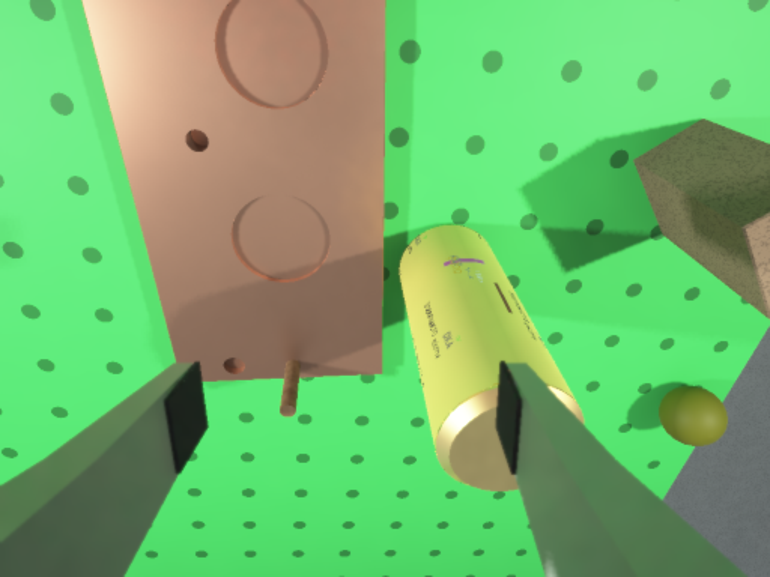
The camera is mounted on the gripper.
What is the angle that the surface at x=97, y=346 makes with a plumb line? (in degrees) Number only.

90

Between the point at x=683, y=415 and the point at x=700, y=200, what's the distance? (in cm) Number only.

17.5

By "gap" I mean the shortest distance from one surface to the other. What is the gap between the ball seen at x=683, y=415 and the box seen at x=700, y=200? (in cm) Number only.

11.5

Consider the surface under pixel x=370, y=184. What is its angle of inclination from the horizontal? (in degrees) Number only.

0

